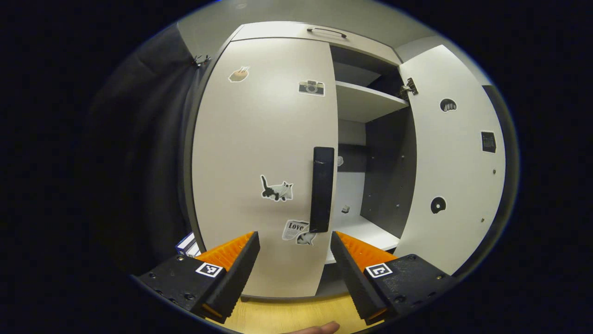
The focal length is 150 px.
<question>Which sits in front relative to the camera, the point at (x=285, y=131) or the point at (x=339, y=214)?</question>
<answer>the point at (x=285, y=131)</answer>
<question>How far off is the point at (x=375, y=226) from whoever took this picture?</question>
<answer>45.1 cm</answer>
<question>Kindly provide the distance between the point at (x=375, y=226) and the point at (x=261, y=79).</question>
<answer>60.1 cm</answer>
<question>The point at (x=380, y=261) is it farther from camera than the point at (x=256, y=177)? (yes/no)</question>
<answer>no</answer>
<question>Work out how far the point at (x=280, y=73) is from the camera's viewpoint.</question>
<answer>22.0 cm</answer>
